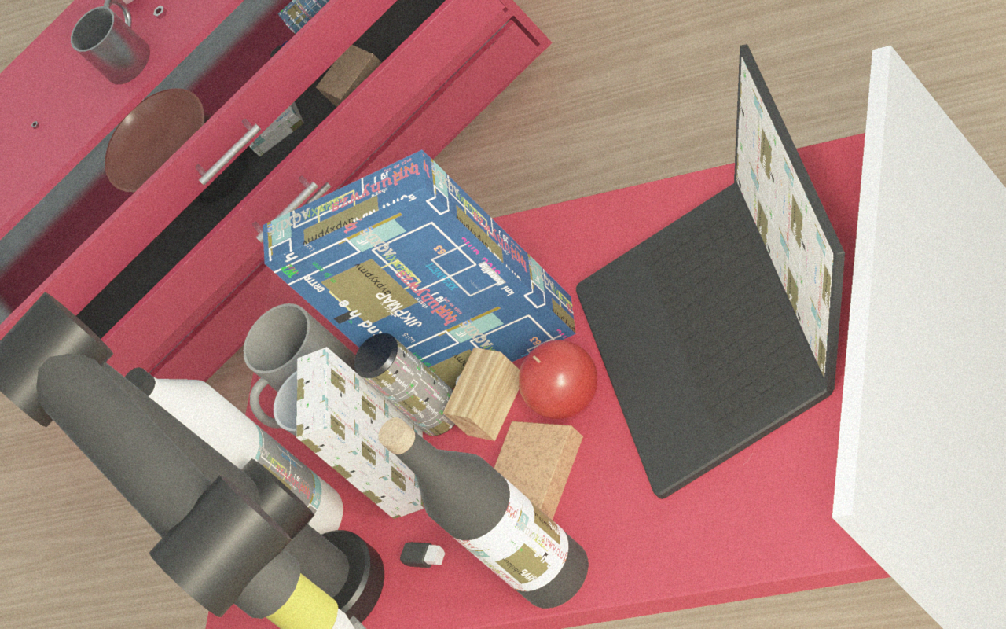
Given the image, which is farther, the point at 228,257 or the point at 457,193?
the point at 228,257

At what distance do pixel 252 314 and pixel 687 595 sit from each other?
1.927m

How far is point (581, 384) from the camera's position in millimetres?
3503

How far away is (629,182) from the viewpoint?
16.276ft

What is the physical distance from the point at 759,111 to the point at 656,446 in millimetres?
348

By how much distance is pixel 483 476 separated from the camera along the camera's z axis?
10.841 feet

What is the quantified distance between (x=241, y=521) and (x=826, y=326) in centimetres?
64.1

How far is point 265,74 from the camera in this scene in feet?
15.707

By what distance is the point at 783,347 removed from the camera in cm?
343.0

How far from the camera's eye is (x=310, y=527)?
352.1 centimetres

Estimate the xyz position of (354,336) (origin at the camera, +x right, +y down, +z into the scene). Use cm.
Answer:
(-15.4, 2.2, 357.7)

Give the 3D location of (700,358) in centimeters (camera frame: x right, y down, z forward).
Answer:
(19.8, 4.5, 348.0)

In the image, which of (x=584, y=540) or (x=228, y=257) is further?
(x=228, y=257)

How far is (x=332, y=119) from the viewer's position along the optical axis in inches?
189.12

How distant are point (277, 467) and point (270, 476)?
92 millimetres

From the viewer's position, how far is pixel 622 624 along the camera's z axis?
4556 millimetres

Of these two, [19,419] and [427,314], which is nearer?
[427,314]
